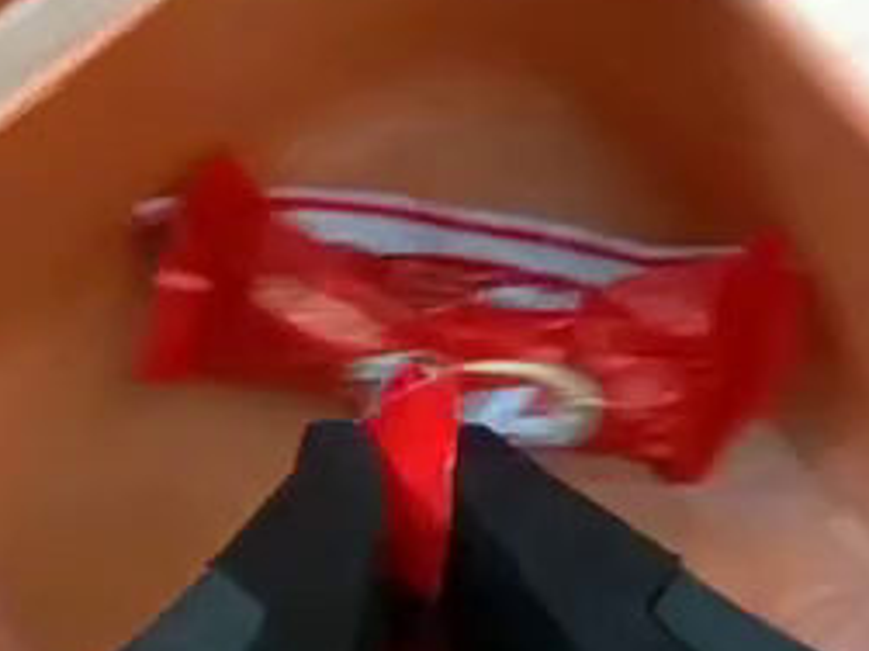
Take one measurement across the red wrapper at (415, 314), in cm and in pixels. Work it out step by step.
Actual size: about 8.1 cm
Edge pixels: (155, 278), (786, 367)
Size in the image = sqrt((786 - 155)^2 + (367 - 278)^2) = 637 px
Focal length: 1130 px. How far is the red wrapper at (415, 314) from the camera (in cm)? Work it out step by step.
Depth = focal length * actual size / size in the image = 1130 * 8.1 / 637 = 14.4 cm
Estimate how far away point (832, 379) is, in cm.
14.8
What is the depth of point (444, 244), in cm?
15.2
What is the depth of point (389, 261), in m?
0.151
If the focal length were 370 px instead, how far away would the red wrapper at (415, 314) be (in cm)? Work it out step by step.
Depth = focal length * actual size / size in the image = 370 * 8.1 / 637 = 4.7 cm
